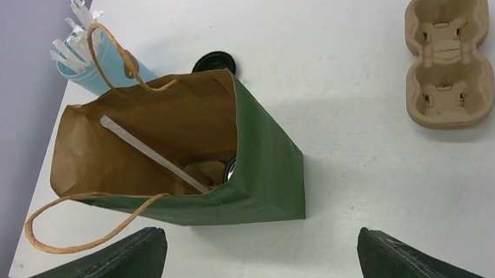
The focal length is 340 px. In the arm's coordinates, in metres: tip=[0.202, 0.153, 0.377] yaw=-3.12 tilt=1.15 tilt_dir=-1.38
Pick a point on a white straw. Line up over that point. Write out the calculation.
White straw: pixel (153, 154)
Going straight down, the gripper lands at: (350, 250)
Gap right in the picture ≈ -0.249 m
Gap up in the picture ≈ 0.129 m
Picture right, in the arm's axes = (cos(yaw), sin(yaw)) = (cos(-3.12), sin(-3.12)) = (-1.000, -0.022)
Picture up, in the arm's axes = (-sin(yaw), cos(yaw)) = (0.022, -1.000)
Move = gap right × picture right + gap up × picture up = -0.249 × (-1.000, -0.022) + 0.129 × (0.022, -1.000) = (0.252, -0.124) m
Goal = tip + move = (0.202, 0.153) + (0.252, -0.124) = (0.454, 0.029) m
Length of the move = √(0.252² + (-0.124)²) = 0.281 m
Lined up before the move (within 0.02 m)? 0.281 ≥ 0.02, so no
